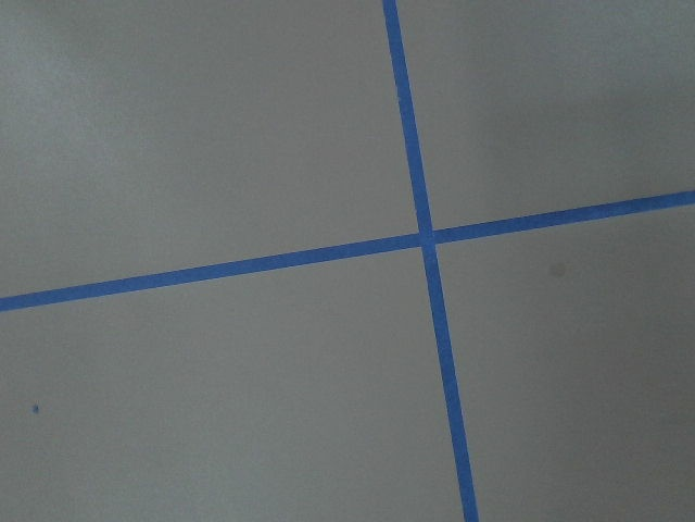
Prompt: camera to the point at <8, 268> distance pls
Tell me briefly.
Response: Seen from the camera, the point at <8, 268> lies at a depth of 14.8 in.

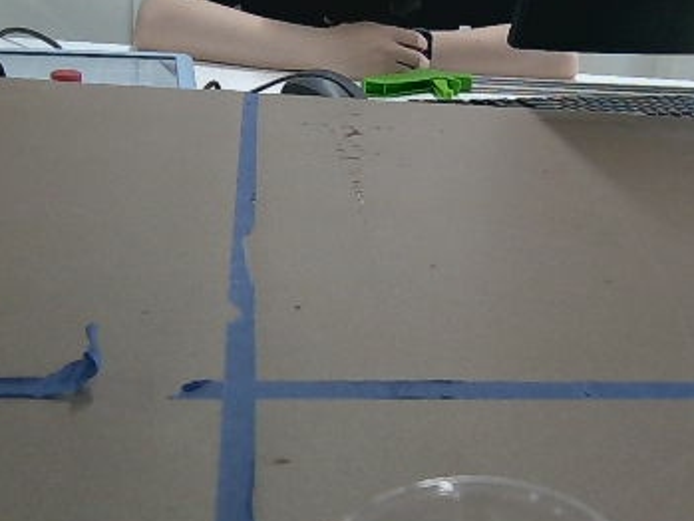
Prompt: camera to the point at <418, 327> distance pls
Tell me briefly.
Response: Seen from the camera, the point at <418, 327> lies at a depth of 13.5 in.

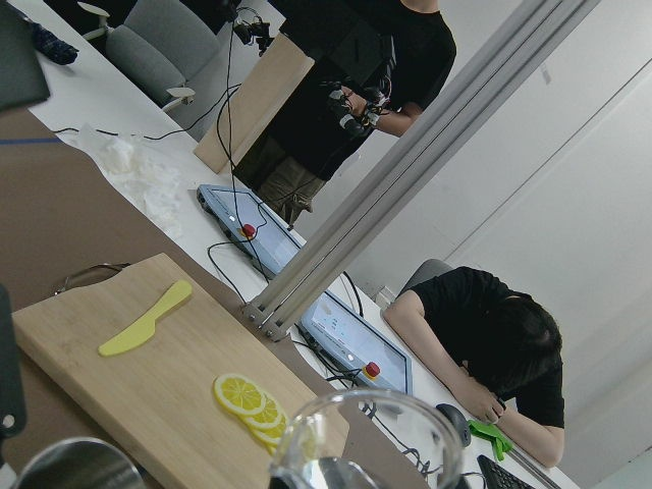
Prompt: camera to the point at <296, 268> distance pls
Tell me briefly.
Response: Seen from the camera, the point at <296, 268> lies at a depth of 24.5 in.

